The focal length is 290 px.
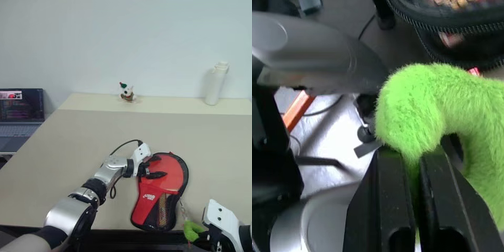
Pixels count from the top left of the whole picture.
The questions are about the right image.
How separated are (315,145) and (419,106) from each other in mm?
1159

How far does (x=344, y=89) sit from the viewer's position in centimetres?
44.7

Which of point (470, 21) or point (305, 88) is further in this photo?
point (305, 88)

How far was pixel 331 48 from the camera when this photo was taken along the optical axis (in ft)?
1.245

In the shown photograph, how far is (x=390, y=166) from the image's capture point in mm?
77

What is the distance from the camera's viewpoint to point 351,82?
44.0 centimetres

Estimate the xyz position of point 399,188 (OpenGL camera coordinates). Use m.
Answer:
(0.005, -0.015, -0.069)

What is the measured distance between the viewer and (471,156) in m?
0.103

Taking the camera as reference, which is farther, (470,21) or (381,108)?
(470,21)

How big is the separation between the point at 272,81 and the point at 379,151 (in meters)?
0.269

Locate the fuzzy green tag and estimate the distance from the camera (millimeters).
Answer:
[468,115], 98 millimeters

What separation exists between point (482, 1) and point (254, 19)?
246mm

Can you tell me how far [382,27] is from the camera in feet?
3.776

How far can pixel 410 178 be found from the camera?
0.267 ft

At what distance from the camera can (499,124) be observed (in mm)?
101

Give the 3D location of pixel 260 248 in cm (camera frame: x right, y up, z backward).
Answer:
(-9.8, -10.2, -23.6)

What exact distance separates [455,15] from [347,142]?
104.4 cm

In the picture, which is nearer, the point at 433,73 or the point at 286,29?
the point at 433,73
